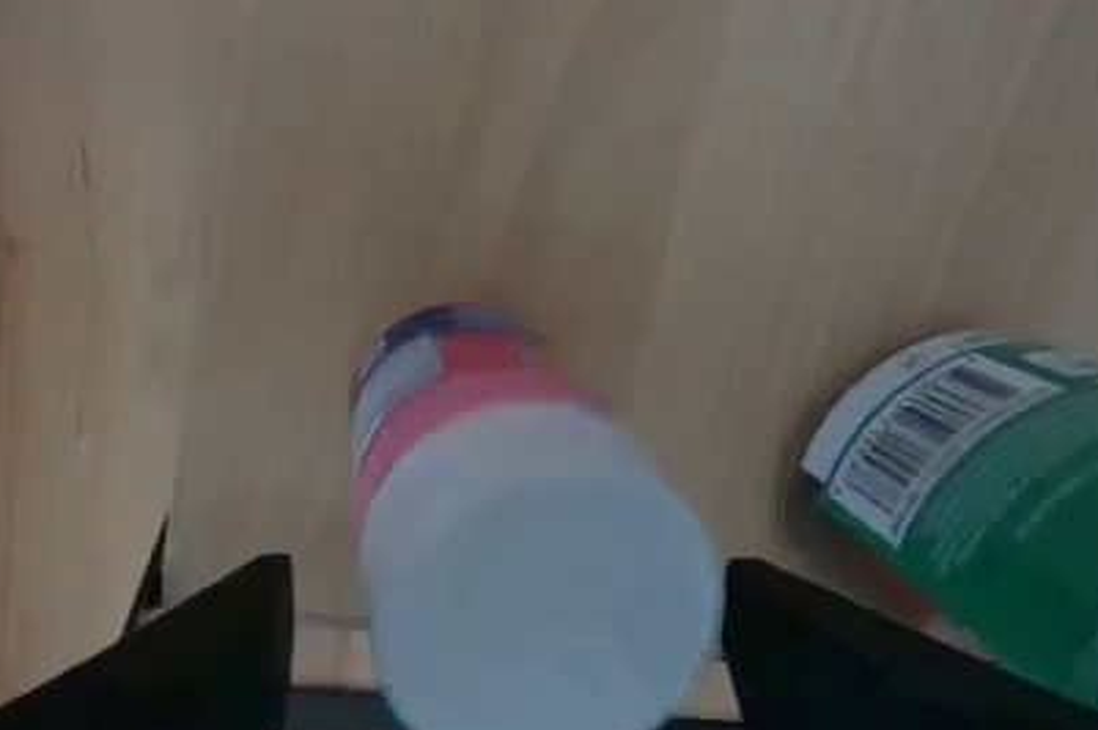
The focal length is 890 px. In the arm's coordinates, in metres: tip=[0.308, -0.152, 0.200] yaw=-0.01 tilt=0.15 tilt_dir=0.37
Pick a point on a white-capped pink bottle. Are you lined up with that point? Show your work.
White-capped pink bottle: at (506, 561)
Where the gripper would land: (524, 607)
Gap right in the image ~ -0.005 m
Gap up in the image ~ 0.013 m
Image right, in the arm's axes = (cos(yaw), sin(yaw)) = (cos(-0.01), sin(-0.01)) = (1.000, -0.010)
Image up, in the arm's axes = (-sin(yaw), cos(yaw)) = (0.010, 1.000)
Move = gap right * image right + gap up * image up = -0.005 * (1.000, -0.010) + 0.013 * (0.010, 1.000) = (-0.005, 0.013) m
Goal = tip + move = (0.308, -0.152) + (-0.005, 0.013) = (0.303, -0.139) m
Length of the move = sqrt((-0.005)**2 + 0.013**2) = 0.014 m
Lined up (within 0.02 m)? 0.014 < 0.02, so yes
